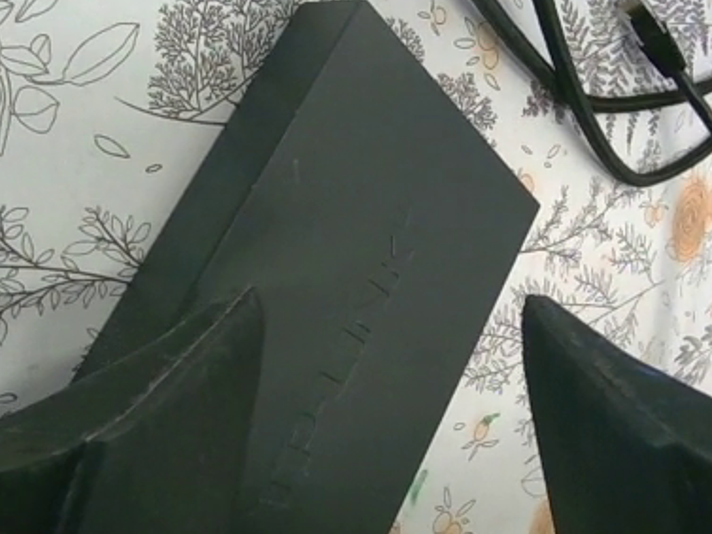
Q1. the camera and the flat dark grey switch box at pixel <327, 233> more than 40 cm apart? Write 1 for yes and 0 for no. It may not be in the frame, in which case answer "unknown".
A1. 0

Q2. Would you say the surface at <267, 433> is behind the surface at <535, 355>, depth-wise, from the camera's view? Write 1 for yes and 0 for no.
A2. 1

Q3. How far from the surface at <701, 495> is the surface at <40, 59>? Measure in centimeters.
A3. 14.5 cm

